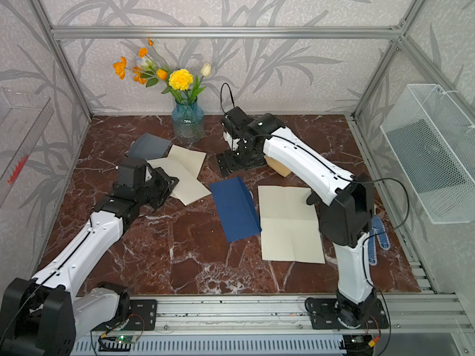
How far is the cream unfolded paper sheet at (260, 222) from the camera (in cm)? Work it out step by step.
Edge pixels: (258, 185), (261, 259)
Real span ≈ 24.9 cm
Span in the image = √((261 - 258)² + (259 - 185)²) = 74 px
Focal length ≈ 280 px
Distance = focal length × real span / span in the image = 280 × 24.9 / 74 = 94.2 cm
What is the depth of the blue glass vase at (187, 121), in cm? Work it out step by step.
Edge pixels: (171, 121), (203, 121)
Real span ≈ 12.0 cm
Span in the image = 203 - 171 = 32 px
Distance = focal length × real span / span in the image = 280 × 12.0 / 32 = 105.0 cm
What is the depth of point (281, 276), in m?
0.816
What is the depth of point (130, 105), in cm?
124.4
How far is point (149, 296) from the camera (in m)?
0.782
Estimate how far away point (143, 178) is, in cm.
68.4
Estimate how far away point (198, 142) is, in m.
1.136
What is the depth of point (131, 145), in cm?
104.8
